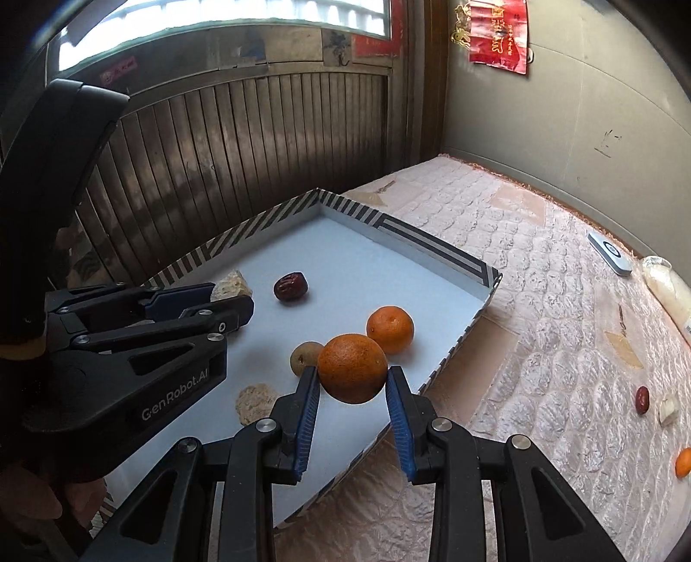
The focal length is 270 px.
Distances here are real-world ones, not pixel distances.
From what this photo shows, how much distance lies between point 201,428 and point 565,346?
29.9 centimetres

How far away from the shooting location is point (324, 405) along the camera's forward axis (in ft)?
0.52

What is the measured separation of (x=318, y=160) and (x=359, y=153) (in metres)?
0.12

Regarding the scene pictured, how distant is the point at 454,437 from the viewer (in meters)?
0.07

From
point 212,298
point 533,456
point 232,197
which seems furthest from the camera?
point 232,197

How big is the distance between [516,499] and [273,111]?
466 mm

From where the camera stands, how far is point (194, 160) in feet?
0.89

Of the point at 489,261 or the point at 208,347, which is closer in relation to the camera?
the point at 208,347

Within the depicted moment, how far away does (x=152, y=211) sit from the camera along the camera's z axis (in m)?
0.26

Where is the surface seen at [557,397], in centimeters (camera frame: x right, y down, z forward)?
(16.0, 6.9, 14.7)

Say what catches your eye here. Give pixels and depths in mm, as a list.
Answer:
- large orange [352, 367]: 108 mm
- quilted mattress [540, 276]: 236 mm

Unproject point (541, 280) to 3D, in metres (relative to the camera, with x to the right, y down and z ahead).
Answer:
(0.211, -0.029, 0.232)

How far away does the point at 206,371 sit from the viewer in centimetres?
8.8

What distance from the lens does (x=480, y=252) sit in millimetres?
264

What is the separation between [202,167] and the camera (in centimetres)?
28.5

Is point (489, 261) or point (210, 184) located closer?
point (489, 261)

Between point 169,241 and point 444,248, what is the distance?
13.43 inches

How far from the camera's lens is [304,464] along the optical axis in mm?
72
